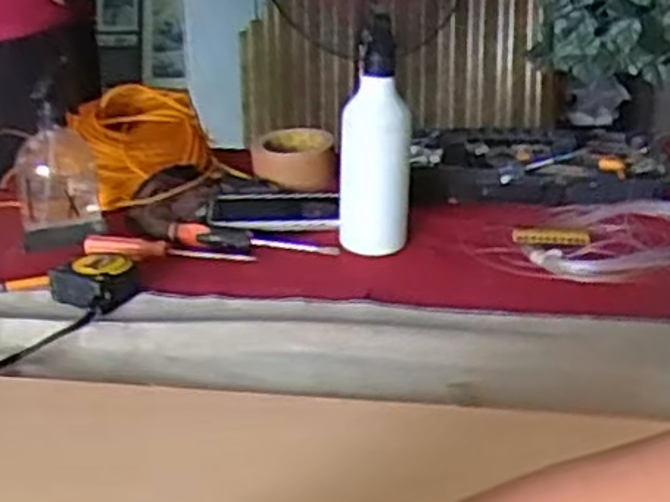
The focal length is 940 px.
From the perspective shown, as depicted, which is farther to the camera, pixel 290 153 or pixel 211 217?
pixel 290 153

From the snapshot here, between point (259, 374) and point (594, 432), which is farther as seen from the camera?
point (259, 374)

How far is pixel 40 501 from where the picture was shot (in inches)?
24.46

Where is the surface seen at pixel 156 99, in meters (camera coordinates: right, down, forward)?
(-0.224, -0.191, 1.200)

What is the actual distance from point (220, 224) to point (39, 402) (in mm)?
366

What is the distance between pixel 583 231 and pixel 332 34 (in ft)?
3.97

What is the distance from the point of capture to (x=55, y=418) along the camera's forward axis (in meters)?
0.70

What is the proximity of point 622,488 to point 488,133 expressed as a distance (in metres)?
0.93

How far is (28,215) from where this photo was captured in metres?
1.07

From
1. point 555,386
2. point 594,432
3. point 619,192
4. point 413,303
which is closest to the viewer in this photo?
point 594,432

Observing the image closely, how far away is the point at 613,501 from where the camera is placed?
0.926ft

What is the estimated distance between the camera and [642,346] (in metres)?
0.79

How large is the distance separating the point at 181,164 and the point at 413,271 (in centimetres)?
35.0

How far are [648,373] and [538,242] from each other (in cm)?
25.9

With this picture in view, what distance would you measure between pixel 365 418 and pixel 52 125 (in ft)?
1.81

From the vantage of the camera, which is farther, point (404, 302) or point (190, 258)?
point (190, 258)

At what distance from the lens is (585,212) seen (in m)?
1.07

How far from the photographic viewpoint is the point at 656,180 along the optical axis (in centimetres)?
109.0

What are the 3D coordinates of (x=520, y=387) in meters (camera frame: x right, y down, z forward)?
(0.149, 0.110, 0.752)

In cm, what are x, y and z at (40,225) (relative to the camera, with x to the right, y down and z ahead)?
(-32.6, -2.8, 105.7)

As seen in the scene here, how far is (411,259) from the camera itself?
98.6 centimetres

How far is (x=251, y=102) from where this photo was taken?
2.47m

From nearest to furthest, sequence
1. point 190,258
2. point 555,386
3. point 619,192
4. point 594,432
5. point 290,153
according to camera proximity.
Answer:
point 594,432 → point 555,386 → point 190,258 → point 619,192 → point 290,153
